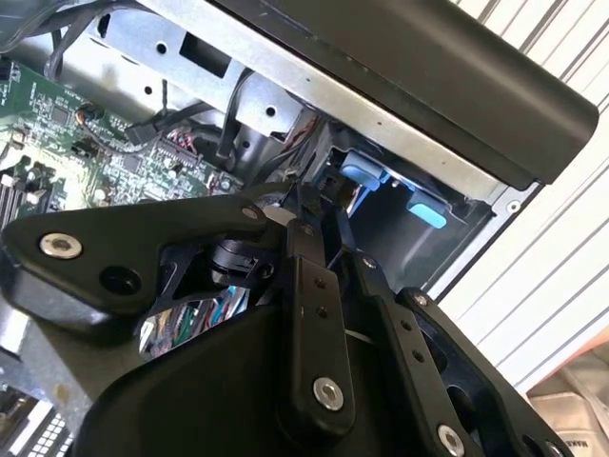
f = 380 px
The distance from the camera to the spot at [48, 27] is 6.3 in.
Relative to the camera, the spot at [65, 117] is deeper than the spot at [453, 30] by 6.4 in.
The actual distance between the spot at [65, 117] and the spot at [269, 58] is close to 9.2 in.
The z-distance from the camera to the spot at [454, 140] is 5.1 in.
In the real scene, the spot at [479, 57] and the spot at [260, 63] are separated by 2.8 in, point to point.
